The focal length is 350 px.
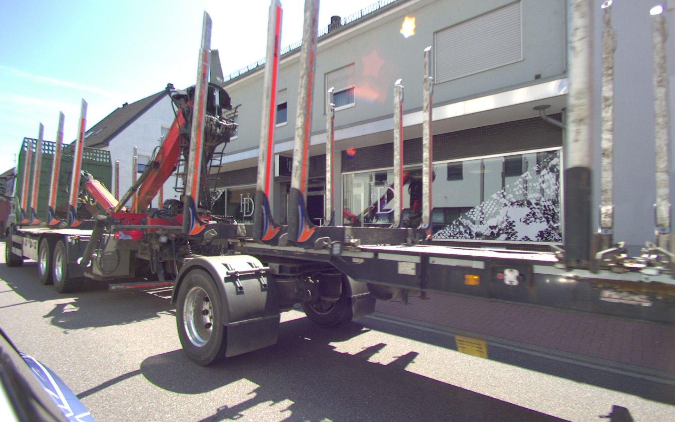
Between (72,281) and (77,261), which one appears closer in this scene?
(77,261)

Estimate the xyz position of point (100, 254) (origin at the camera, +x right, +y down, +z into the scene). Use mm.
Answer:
(-3759, 696, 5689)

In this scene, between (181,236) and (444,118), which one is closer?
(444,118)

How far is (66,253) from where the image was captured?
263 inches

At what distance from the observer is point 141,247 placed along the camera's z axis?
5888 millimetres

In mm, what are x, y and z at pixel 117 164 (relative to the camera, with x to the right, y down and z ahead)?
(-7241, -1500, 11853)

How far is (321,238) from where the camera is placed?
14.5 ft

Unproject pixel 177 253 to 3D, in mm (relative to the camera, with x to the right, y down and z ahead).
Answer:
(-2446, 660, 5539)

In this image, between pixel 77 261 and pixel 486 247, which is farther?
pixel 77 261

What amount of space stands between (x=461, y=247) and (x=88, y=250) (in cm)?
643

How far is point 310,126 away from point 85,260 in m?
5.76

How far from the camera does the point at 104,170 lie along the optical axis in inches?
456

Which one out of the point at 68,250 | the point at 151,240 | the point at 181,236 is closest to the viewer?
the point at 151,240

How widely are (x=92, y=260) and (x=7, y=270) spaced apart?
255 inches

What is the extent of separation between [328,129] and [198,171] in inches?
173

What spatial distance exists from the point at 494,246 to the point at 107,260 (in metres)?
6.00

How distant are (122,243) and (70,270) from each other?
218 centimetres

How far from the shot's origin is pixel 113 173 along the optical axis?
11761 millimetres

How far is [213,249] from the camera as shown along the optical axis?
236 inches

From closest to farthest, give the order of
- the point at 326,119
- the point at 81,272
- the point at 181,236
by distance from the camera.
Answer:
the point at 326,119, the point at 181,236, the point at 81,272

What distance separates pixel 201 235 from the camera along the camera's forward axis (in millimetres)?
5616

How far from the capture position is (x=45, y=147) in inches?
339

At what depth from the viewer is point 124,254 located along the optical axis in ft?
19.1
